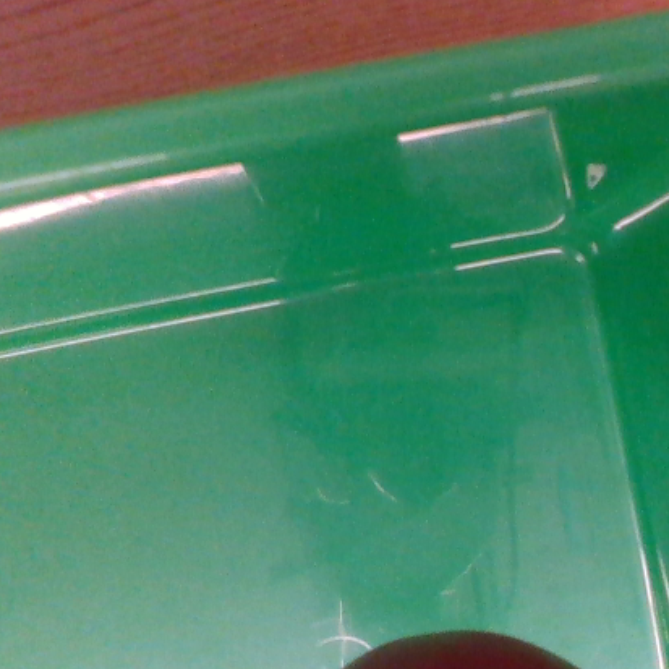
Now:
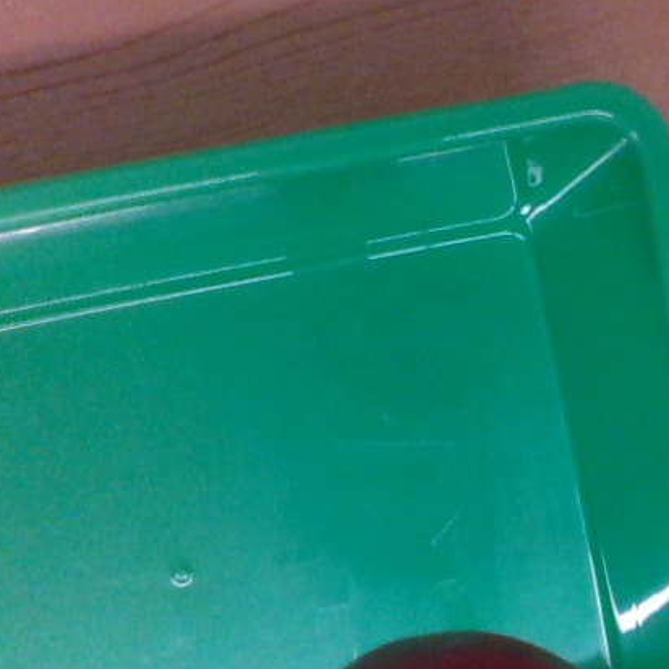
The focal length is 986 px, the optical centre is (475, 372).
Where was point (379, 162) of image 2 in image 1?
[372, 140]
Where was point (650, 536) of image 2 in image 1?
out of view
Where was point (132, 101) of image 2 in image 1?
[18, 58]
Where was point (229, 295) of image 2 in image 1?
[159, 338]
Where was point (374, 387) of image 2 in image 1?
[367, 467]
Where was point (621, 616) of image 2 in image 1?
out of view
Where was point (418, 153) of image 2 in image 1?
[440, 123]
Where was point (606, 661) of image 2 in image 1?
out of view
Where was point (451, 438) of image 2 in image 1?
[474, 537]
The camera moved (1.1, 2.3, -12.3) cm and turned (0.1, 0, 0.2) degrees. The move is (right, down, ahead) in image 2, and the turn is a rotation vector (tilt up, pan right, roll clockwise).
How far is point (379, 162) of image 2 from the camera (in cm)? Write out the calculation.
Match in image 1: (372, 140)
Lens distortion: small
Corrected for the turn = (372, 140) rotated by (-0.1, 0, -0.2) degrees = (371, 142)
Parallax in y = 142 - 162 = -20 px
Pixels from centre = 142 - 372 = -230 px
Depth = (focal length * move down - pixels from centre * move ahead) / parallax = (986 * 2.3 - (-230) * (-12.3)) / (-20) = (2267.8 - 2829) / (-20) = -561.2 / (-20) = 28.1 cm
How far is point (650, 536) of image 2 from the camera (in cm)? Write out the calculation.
Match in image 1: out of view, so can't triangulate
Depth by eye ~ 36.3 cm
